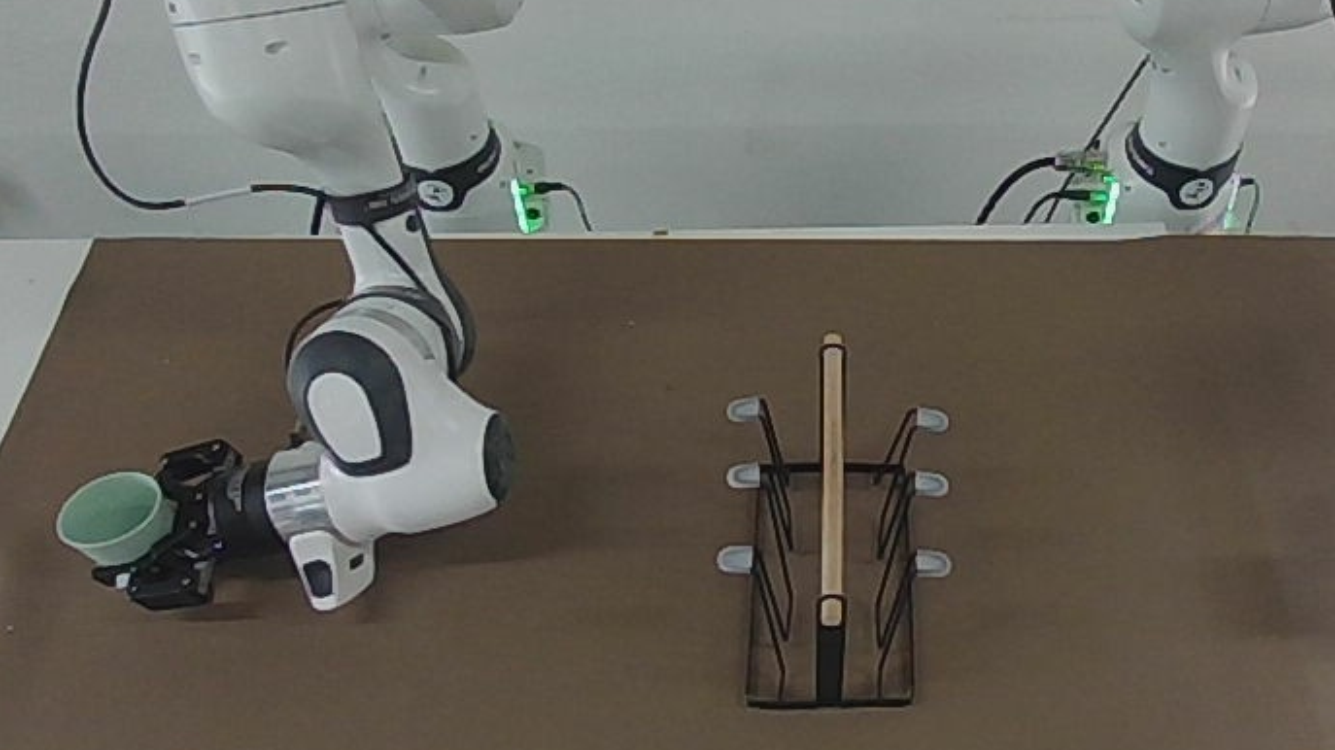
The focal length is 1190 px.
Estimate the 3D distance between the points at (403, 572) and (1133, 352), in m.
0.708
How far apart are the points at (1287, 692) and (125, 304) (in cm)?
113.3
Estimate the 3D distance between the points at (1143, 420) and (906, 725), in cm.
38.6
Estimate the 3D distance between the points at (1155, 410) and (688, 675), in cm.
50.4
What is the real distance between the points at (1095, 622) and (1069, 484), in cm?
13.9
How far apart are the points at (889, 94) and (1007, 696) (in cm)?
117.9
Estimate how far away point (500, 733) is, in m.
0.922
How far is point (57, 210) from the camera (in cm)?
194.1
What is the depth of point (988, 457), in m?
1.089
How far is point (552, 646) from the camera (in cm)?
97.0
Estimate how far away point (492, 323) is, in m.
1.172
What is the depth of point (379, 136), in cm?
86.8
